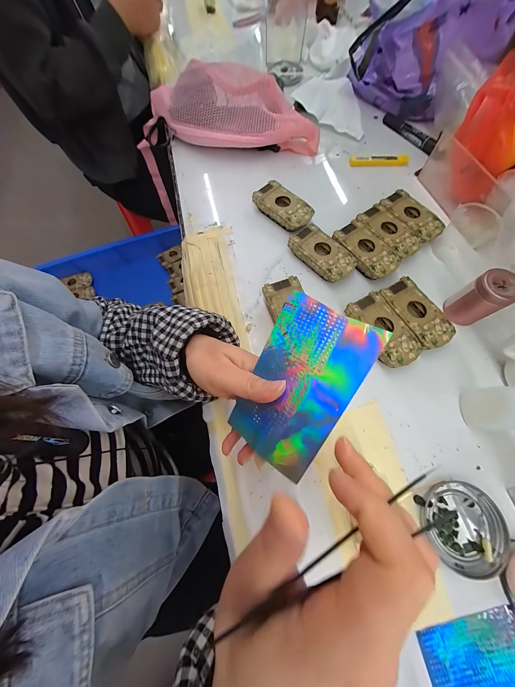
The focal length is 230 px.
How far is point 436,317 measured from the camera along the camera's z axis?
29.3 centimetres

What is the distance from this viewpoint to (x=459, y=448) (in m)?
0.26

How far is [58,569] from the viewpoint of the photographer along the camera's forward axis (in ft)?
0.54

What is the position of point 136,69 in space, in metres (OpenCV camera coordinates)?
(-0.320, -0.721, 0.613)

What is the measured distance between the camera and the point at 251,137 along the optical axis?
0.40 m

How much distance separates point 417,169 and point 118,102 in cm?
73.2

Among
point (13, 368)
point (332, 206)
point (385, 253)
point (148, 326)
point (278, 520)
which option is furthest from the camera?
point (332, 206)

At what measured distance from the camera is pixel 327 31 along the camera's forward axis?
0.55 metres

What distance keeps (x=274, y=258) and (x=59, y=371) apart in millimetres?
295

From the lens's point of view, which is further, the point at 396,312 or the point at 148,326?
the point at 396,312

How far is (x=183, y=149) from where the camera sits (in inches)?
17.46

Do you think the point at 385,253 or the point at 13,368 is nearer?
the point at 13,368

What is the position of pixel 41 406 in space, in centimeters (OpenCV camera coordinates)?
(-15.1, 4.4, 16.2)

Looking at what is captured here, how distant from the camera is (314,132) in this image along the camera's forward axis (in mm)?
411

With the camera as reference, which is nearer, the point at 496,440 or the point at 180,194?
the point at 496,440

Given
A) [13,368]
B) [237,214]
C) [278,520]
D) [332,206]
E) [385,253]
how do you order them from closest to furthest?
[278,520] → [13,368] → [385,253] → [237,214] → [332,206]

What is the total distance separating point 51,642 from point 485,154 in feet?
2.05

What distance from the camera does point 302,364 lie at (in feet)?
0.59

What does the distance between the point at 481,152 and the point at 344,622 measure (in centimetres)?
49.3

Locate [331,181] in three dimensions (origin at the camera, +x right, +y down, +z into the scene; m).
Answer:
(0.145, -0.317, 0.455)

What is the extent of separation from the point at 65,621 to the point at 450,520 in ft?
1.10

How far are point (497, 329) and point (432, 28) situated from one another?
0.48 meters

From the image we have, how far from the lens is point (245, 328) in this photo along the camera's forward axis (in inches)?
12.50
